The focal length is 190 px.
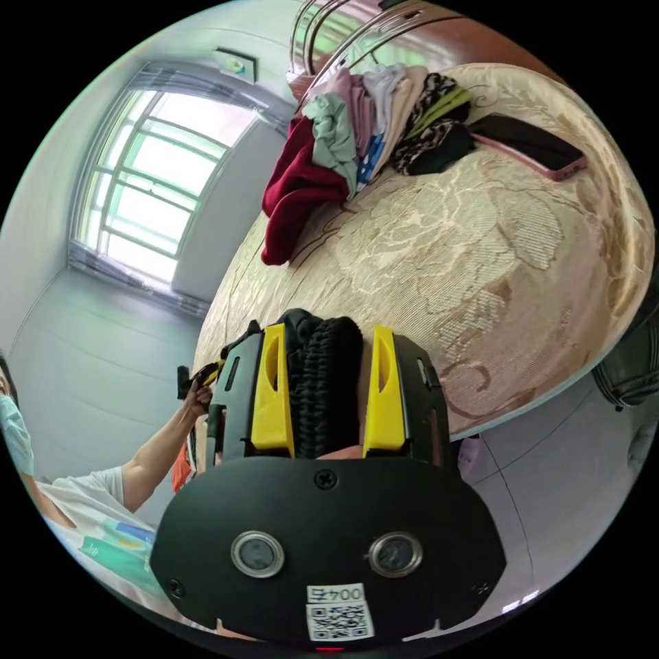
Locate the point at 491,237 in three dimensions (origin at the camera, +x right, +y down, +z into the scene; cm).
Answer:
(19.0, -11.8, 16.4)

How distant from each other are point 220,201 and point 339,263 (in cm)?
286.0

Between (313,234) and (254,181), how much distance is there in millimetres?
2455

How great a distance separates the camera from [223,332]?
1.103 meters

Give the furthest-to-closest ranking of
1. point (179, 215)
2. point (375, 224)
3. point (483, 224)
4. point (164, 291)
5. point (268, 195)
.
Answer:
point (164, 291) → point (179, 215) → point (268, 195) → point (375, 224) → point (483, 224)

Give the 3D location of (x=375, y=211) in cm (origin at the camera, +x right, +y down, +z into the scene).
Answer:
(9.3, -26.8, 35.6)

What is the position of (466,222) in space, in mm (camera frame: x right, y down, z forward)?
(179, -152, 192)

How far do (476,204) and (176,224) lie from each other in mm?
3623

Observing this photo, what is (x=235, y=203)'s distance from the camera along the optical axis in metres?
2.101

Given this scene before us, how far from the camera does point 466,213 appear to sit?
193mm

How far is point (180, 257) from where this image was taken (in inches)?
94.82

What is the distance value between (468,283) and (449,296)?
0.028 meters

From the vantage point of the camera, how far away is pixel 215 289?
2924mm

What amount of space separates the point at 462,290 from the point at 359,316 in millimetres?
153

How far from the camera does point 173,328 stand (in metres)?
2.745

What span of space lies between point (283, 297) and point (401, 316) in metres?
0.411

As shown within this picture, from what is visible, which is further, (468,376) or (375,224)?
(375,224)

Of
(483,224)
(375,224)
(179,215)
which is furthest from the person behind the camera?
(179,215)

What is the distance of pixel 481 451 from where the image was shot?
612mm

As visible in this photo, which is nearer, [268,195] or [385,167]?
[385,167]

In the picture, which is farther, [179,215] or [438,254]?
[179,215]

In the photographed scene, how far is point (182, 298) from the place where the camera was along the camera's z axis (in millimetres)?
2814

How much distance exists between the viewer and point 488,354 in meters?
0.167
